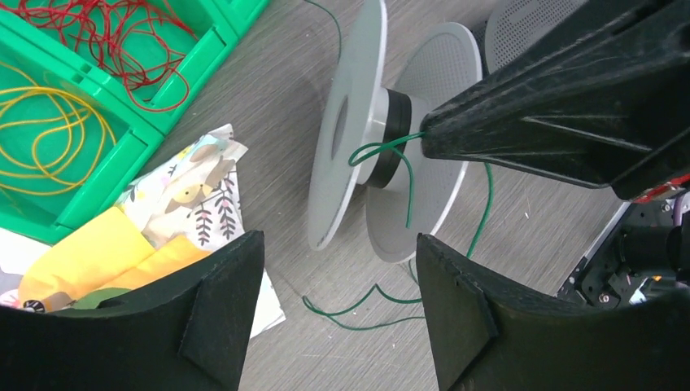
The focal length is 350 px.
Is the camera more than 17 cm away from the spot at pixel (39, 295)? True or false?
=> True.
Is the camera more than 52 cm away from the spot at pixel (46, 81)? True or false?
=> False.
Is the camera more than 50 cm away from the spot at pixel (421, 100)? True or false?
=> False.
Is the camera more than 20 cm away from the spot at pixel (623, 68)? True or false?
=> False.
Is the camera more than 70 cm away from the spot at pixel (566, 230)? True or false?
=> False.
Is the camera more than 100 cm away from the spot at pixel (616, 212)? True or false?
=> False.
